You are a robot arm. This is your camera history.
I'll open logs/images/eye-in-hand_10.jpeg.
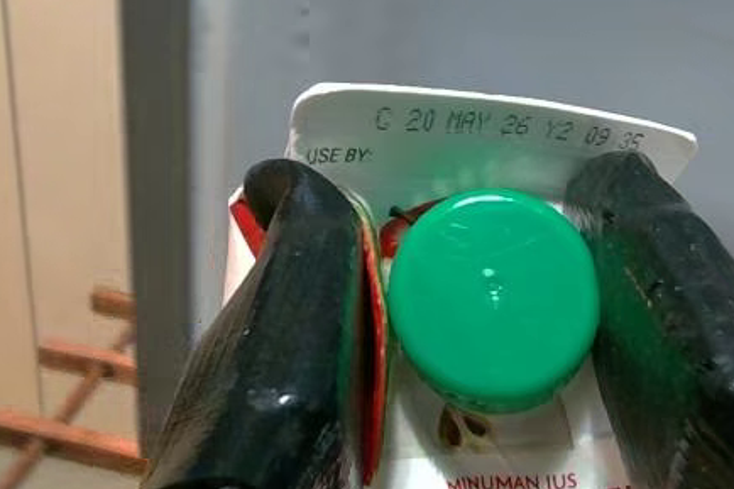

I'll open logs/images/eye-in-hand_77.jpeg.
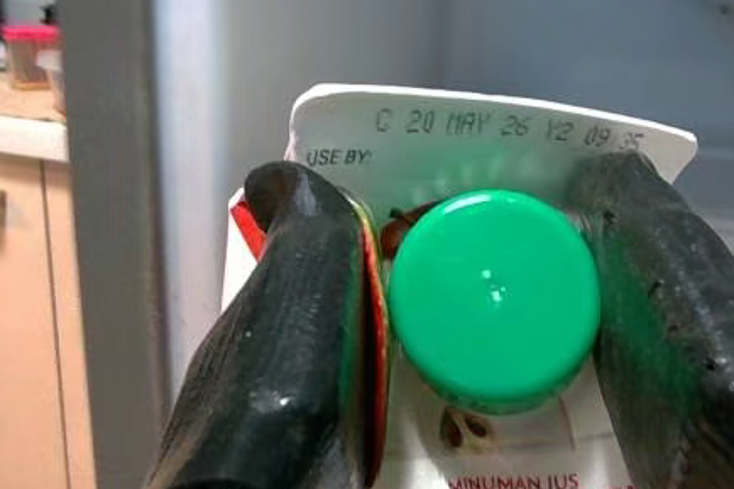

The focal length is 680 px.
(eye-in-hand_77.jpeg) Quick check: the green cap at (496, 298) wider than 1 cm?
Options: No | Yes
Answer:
Yes
